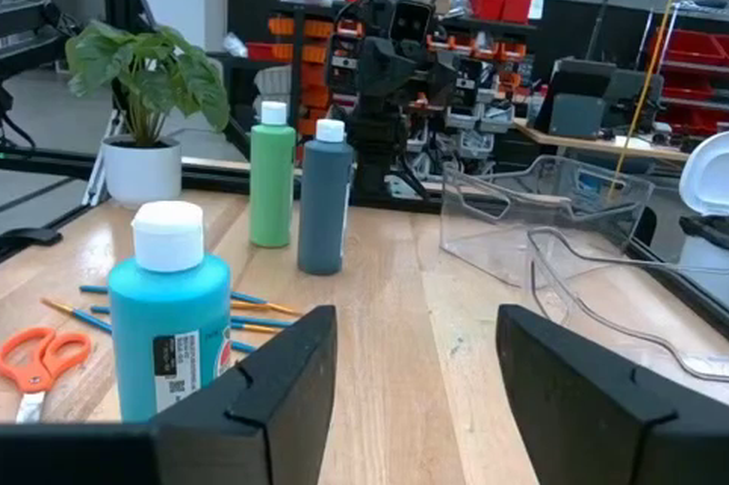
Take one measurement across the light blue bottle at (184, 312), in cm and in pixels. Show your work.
True size ~ 4.7 cm
Opposite edges: (111, 312), (230, 312)
Size in the image = 230 - 111 = 119 px
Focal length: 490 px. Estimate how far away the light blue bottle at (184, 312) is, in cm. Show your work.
Distance = focal length * true size / size in the image = 490 * 4.7 / 119 = 19.4 cm
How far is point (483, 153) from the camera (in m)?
2.383
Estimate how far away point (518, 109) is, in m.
2.614
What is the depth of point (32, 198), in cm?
300.0
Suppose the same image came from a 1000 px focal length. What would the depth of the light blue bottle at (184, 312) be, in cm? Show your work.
Distance = focal length * true size / size in the image = 1000 * 4.7 / 119 = 39.5 cm
